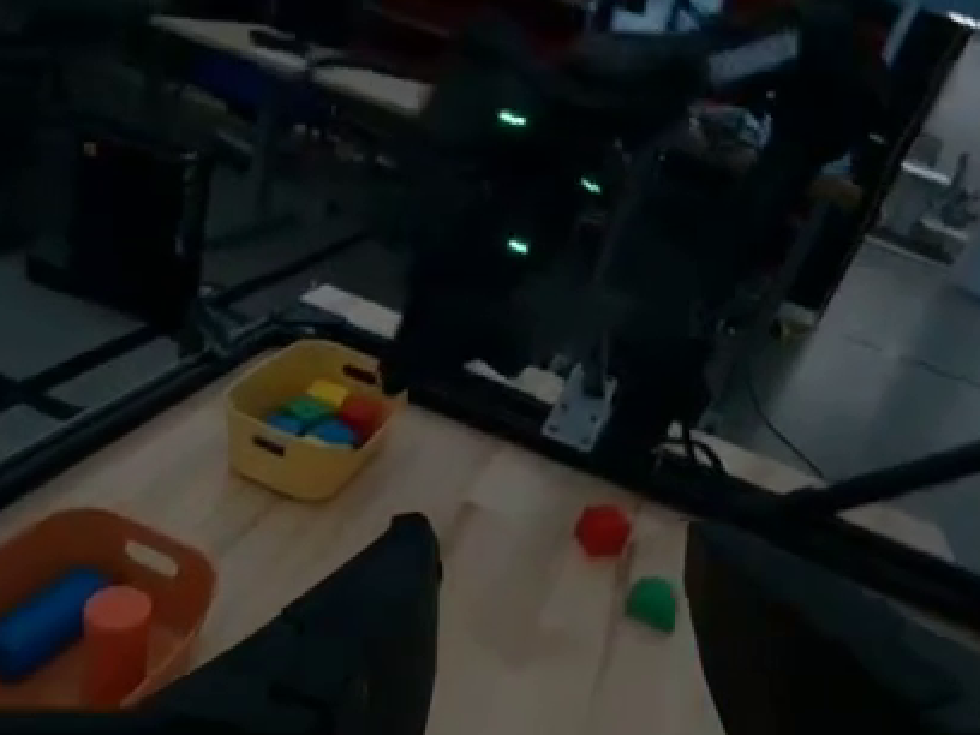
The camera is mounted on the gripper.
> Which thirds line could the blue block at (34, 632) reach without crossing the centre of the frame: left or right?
Left.
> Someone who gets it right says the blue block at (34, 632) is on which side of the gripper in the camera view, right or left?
Left.
